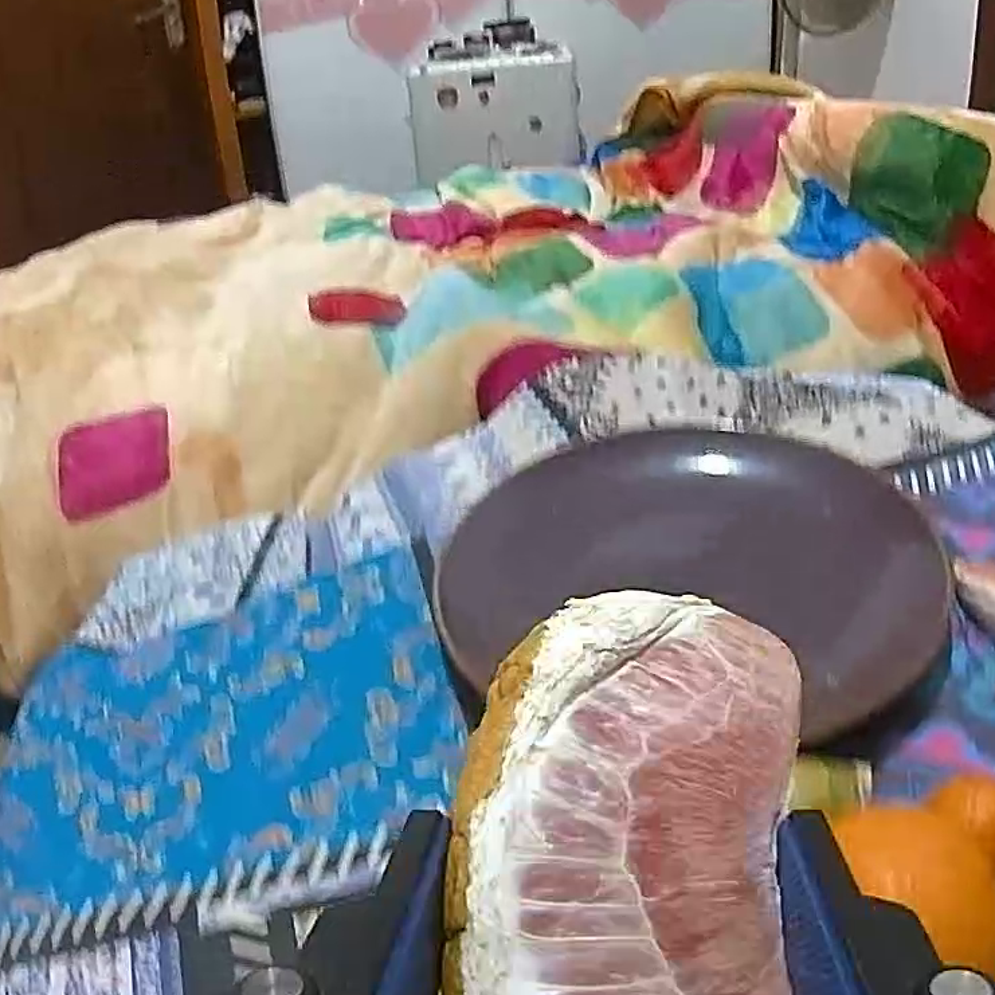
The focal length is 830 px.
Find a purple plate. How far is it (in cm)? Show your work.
Position in the image: (618, 523)
Opposite edges: (441, 550), (953, 610)
Apparent size = sqrt((953 - 441)^2 + (610 - 550)^2) = 516 px
Actual size ≈ 19.5 cm
Distance from the camera = focal length * actual size / apparent size = 830 * 19.5 / 516 = 31.4 cm
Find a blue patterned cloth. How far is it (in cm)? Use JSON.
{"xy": [188, 725], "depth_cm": 28.2}
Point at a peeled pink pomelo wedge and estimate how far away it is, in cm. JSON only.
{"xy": [657, 966], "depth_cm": 9.8}
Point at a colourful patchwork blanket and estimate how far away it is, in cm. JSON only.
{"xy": [618, 267], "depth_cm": 65.7}
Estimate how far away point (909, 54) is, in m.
1.524
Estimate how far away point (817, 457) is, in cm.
35.7
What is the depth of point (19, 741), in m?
0.285
